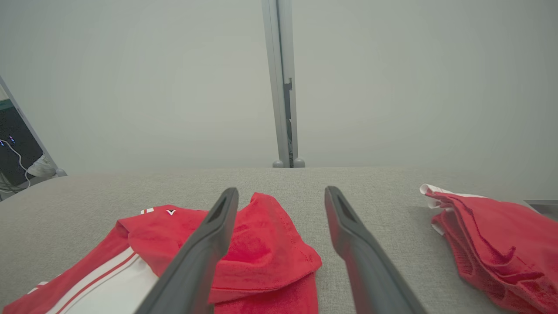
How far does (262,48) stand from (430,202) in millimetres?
554

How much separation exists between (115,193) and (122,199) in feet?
0.153

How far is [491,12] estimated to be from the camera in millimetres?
473

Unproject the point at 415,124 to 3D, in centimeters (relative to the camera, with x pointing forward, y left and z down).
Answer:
(64.0, -41.2, -14.9)

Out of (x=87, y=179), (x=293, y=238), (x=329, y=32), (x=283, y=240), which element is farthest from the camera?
(x=329, y=32)

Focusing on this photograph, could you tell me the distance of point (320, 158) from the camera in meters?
0.748

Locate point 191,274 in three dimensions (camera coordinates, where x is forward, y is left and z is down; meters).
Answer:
(0.062, 0.025, 0.029)

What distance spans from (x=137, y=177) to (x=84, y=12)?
55.1cm

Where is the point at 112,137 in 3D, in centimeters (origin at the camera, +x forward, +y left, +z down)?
(79.9, 62.3, -14.0)

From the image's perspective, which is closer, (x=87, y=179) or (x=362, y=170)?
(x=362, y=170)

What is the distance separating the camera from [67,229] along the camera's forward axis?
325 millimetres

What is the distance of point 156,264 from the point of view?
18.9 centimetres

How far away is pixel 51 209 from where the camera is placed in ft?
1.253

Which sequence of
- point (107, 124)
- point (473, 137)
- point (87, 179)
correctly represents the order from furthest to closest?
point (107, 124) → point (473, 137) → point (87, 179)

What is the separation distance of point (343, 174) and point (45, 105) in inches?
42.38

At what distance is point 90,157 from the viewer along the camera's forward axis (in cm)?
86.4

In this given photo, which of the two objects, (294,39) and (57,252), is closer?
(57,252)

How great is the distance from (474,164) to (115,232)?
930 millimetres

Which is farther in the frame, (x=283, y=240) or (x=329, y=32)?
(x=329, y=32)

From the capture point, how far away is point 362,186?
366 millimetres

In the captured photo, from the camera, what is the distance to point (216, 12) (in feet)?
1.832

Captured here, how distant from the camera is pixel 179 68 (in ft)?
2.112

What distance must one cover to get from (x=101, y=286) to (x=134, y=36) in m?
0.691
